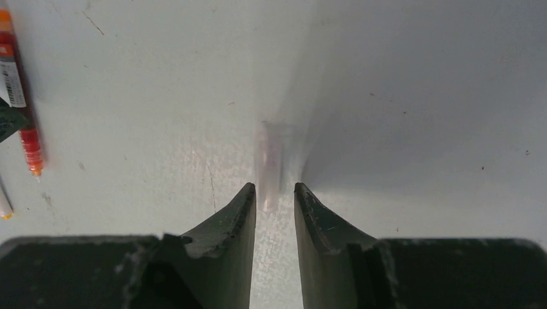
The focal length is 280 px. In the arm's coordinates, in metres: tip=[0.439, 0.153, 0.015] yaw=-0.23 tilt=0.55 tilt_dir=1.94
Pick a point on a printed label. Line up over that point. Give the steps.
Printed label: pixel (17, 98)
Spot straight below the gripper: (278, 181)
Gap right in the picture ~ -0.178 m
Gap up in the picture ~ 0.038 m
Picture right, in the arm's axes = (cos(yaw), sin(yaw)) = (cos(-0.23), sin(-0.23)) = (0.974, -0.228)
Picture up, in the arm's axes = (-sin(yaw), cos(yaw)) = (0.228, 0.974)
Move = gap right * picture right + gap up * picture up = -0.178 * (0.974, -0.228) + 0.038 * (0.228, 0.974) = (-0.165, 0.078) m
Target = tip + move = (0.439, 0.153) + (-0.165, 0.078) = (0.274, 0.231) m
Distance to move = sqrt((-0.165)**2 + 0.078**2) = 0.183 m
Lined up before moving (within 0.02 m)? 0.183 >= 0.02, so no
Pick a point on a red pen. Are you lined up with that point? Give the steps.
Red pen: pixel (29, 143)
Spot straight below the gripper: (278, 181)
Gap right in the picture ~ -0.186 m
Gap up in the picture ~ 0.005 m
Picture right, in the arm's axes = (cos(yaw), sin(yaw)) = (cos(-0.23), sin(-0.23)) = (0.974, -0.228)
Picture up, in the arm's axes = (-sin(yaw), cos(yaw)) = (0.228, 0.974)
Move = gap right * picture right + gap up * picture up = -0.186 * (0.974, -0.228) + 0.005 * (0.228, 0.974) = (-0.180, 0.047) m
Target = tip + move = (0.439, 0.153) + (-0.180, 0.047) = (0.259, 0.200) m
Distance to move = sqrt((-0.180)**2 + 0.047**2) = 0.186 m
Lined up (within 0.02 m)? 0.186 >= 0.02, so no
